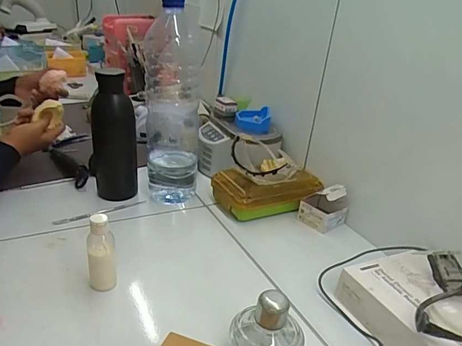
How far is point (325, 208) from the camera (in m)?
0.616
